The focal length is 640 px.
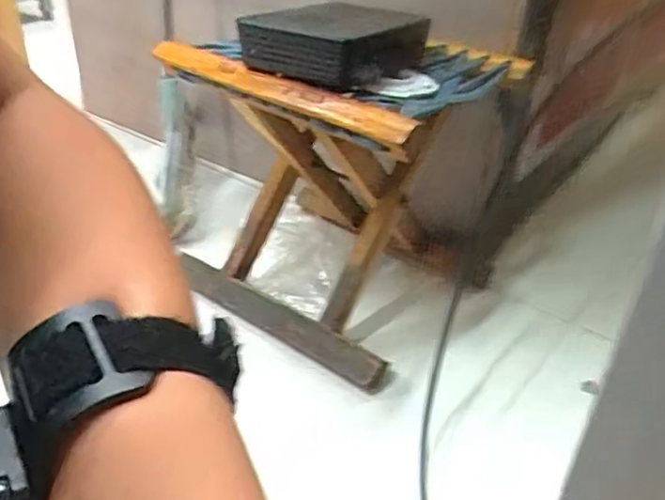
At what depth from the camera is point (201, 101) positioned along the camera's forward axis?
0.830m

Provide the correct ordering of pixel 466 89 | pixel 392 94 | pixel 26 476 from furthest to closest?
pixel 466 89 > pixel 392 94 > pixel 26 476

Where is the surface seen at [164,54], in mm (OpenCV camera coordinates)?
(-148, -172, 565)

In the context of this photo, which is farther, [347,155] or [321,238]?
[321,238]

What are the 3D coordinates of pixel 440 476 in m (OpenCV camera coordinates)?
(0.091, 0.190, 0.537)

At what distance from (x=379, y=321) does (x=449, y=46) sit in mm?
279

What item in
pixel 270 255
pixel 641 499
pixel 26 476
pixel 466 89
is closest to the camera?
pixel 26 476

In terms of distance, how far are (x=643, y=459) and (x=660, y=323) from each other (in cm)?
5.5

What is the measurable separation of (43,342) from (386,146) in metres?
0.322

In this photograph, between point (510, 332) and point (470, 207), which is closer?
point (510, 332)

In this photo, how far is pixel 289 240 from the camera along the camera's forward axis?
753 millimetres

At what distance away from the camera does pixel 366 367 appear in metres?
0.574

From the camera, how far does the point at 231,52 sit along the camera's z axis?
0.548 m

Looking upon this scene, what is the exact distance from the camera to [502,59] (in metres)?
0.578

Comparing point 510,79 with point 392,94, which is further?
point 510,79

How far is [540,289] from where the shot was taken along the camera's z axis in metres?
0.721

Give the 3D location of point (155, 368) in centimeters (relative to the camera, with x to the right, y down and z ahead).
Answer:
(-4.5, 3.0, 16.4)

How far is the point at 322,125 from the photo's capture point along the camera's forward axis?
0.498 metres

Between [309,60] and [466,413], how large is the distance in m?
0.337

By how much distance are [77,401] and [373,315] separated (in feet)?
1.717

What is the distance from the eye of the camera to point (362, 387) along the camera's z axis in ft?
1.902

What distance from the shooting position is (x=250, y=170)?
89.3cm

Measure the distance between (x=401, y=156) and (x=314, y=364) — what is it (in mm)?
231
